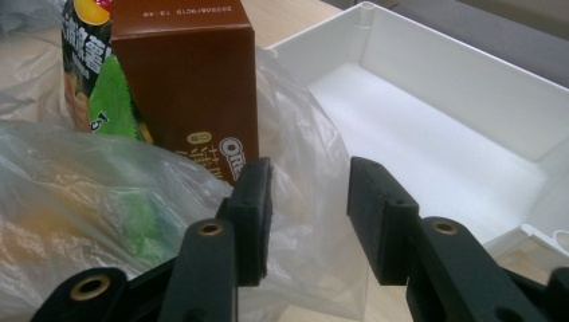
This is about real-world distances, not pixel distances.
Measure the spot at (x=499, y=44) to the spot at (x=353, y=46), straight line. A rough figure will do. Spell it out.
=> one hundred ninety centimetres
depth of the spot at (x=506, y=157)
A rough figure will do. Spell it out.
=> thirty-three centimetres
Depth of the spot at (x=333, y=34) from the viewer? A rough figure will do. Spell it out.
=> thirty-six centimetres
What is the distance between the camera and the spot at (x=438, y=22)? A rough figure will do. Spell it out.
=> one hundred eighty-nine centimetres
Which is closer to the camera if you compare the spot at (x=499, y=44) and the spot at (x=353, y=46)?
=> the spot at (x=353, y=46)
